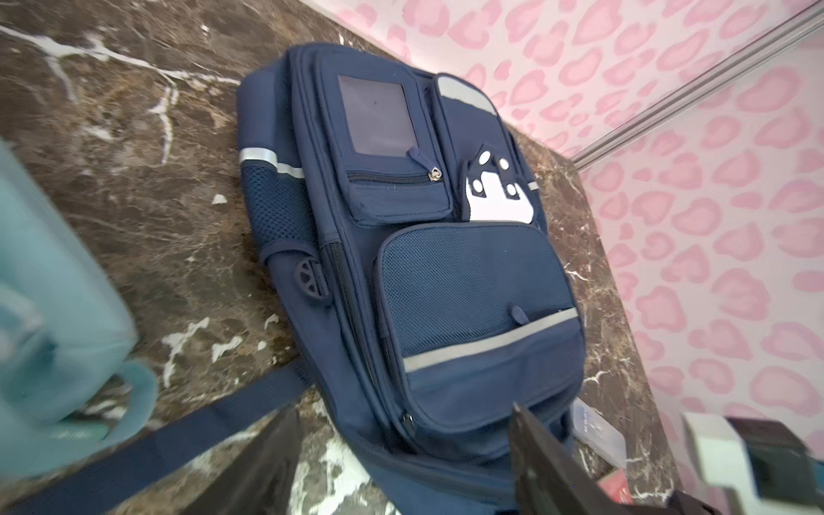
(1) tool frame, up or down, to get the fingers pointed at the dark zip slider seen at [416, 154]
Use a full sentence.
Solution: To aim directly at the dark zip slider seen at [416, 154], the end effector must shift, in its own frame, up.
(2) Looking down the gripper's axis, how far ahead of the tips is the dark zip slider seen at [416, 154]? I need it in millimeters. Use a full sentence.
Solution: Along the gripper's pointing direction, the dark zip slider seen at [416, 154] lies ahead of the fingertips by 242 mm.
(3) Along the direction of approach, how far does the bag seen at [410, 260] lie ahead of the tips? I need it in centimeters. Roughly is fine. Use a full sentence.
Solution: The bag seen at [410, 260] lies ahead of the gripper tips, along the gripper axis, by 15 cm.
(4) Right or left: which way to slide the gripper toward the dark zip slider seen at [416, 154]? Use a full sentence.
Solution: Relative to my fingers, the dark zip slider seen at [416, 154] is on my right.
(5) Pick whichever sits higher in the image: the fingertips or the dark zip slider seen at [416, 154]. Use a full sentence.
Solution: In the image, the dark zip slider seen at [416, 154] appears higher than the fingertips.
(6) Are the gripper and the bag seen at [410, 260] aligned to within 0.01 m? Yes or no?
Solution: No.
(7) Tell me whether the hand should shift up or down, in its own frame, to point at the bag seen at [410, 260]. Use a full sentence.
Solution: In the gripper frame, the vertical direction toward the bag seen at [410, 260] is down.
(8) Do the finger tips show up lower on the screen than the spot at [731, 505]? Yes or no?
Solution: No.
